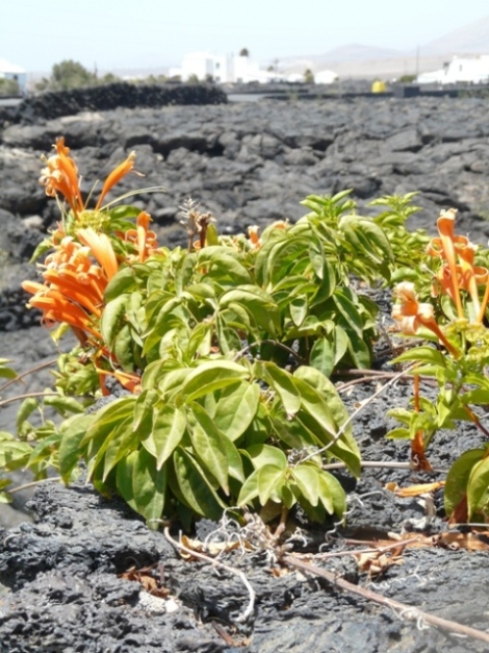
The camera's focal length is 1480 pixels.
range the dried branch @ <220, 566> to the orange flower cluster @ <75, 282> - 31.0 cm
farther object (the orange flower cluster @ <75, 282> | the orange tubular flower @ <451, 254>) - the orange flower cluster
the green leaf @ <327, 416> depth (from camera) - 89.9 cm
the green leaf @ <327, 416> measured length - 7.5 cm
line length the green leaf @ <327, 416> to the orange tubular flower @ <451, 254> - 12.9 cm
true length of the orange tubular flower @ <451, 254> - 6.8 cm
